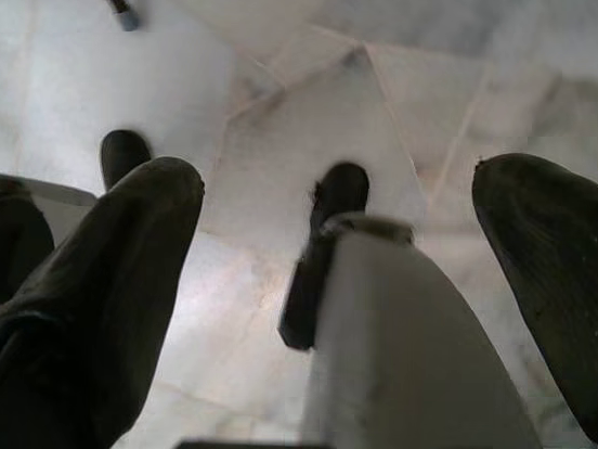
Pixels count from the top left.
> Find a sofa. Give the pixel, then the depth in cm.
This image doesn't seem to have a sofa in it.
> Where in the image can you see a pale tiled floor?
column 296, row 92
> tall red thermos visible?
no
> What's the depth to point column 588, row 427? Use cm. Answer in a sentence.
The depth is 7.2 centimetres.
